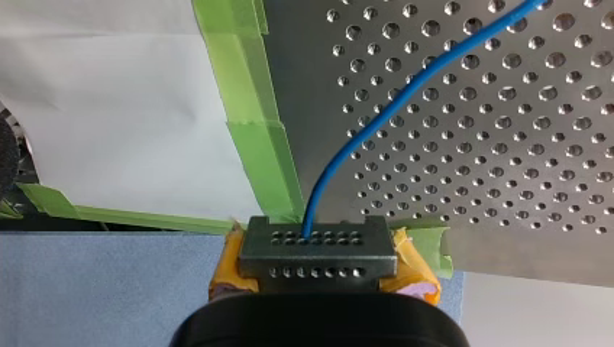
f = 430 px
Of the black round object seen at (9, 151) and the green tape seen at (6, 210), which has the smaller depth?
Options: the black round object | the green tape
the black round object

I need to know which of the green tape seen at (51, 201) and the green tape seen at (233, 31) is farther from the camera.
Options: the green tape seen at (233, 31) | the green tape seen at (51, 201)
the green tape seen at (51, 201)

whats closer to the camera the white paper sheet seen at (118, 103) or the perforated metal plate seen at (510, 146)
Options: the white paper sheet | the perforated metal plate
the perforated metal plate

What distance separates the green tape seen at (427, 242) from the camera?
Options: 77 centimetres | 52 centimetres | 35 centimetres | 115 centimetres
35 centimetres

